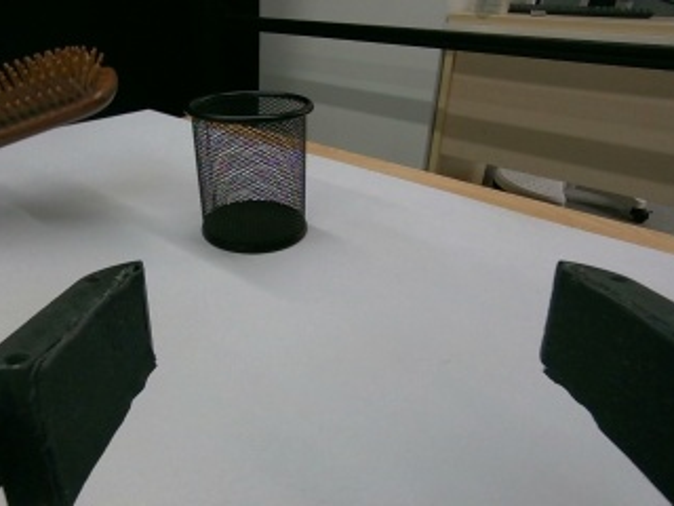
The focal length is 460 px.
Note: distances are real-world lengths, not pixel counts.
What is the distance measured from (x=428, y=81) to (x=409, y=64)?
82 mm

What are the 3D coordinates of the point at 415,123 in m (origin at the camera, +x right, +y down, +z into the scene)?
(0.257, -0.426, 1.525)

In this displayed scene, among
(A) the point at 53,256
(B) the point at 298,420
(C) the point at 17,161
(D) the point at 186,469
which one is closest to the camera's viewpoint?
(D) the point at 186,469

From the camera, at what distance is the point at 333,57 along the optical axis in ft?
5.200

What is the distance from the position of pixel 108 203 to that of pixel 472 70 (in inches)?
49.60

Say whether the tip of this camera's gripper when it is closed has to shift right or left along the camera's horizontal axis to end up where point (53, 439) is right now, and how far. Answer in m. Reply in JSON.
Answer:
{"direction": "left", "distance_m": 0.040}

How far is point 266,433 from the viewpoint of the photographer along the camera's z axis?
195mm

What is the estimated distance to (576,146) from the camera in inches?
51.54

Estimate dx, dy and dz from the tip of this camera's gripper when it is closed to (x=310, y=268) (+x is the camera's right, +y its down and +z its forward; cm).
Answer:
(-2.0, 0.5, 20.3)

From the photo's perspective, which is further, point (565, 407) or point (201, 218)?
point (201, 218)

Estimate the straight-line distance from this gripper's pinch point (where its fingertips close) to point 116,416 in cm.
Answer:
5.7

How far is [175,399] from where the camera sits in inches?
8.15

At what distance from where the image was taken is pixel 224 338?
247mm

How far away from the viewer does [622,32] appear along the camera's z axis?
1140 millimetres

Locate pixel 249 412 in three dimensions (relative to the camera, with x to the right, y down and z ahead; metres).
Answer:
(-0.040, 0.072, 0.205)

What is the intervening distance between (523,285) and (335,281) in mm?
125

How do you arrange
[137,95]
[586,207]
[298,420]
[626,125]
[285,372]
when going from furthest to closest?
[586,207], [137,95], [626,125], [285,372], [298,420]

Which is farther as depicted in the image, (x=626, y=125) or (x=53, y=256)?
(x=626, y=125)

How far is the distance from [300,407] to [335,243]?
0.163 metres

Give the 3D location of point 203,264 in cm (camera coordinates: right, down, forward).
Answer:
(-9.3, 0.8, 31.2)

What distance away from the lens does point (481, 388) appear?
8.95 inches

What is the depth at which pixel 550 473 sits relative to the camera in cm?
18.9

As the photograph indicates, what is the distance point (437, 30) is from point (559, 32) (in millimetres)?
348

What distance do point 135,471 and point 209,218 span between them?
7.53 inches

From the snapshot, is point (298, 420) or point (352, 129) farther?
point (352, 129)

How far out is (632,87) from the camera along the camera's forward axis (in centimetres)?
117.7

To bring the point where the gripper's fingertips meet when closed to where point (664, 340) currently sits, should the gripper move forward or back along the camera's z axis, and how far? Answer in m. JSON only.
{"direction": "back", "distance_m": 0.039}
